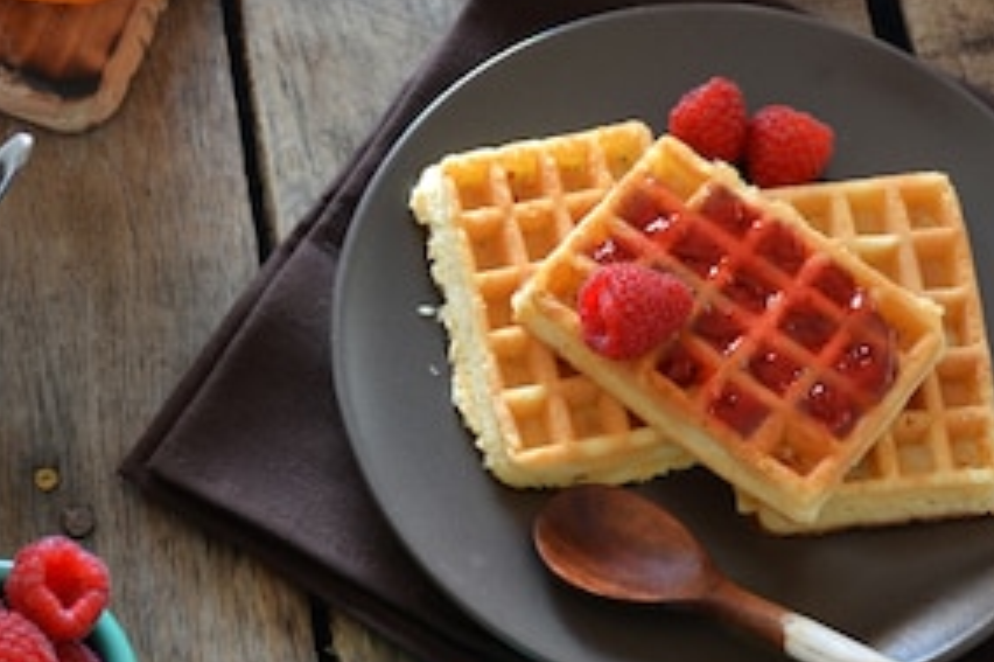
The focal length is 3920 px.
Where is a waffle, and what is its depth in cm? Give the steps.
Location: (747, 331)
Edge pixels: (589, 215), (883, 429)
Size in the image = sqrt((883 - 589)**2 + (429 - 215)**2) = 364 px
True size ~ 8.9 cm
Distance from the camera = focal length * true size / size in the image = 3920 * 8.9 / 364 = 95.8 cm
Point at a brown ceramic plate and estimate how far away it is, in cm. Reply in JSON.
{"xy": [803, 576], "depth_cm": 95.0}
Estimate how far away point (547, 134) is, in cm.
100.2
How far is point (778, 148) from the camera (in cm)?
98.7
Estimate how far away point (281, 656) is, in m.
0.951
